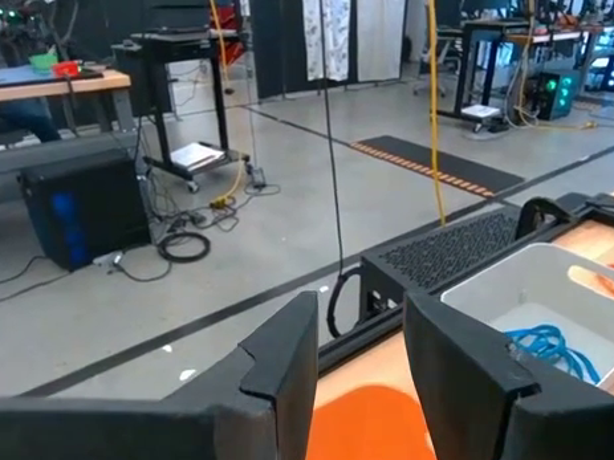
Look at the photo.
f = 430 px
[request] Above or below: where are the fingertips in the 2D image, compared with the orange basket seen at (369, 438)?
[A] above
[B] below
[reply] [A]
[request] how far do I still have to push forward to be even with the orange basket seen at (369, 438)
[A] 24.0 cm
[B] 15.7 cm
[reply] [B]
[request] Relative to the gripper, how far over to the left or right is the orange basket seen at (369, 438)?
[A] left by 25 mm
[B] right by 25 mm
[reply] [B]
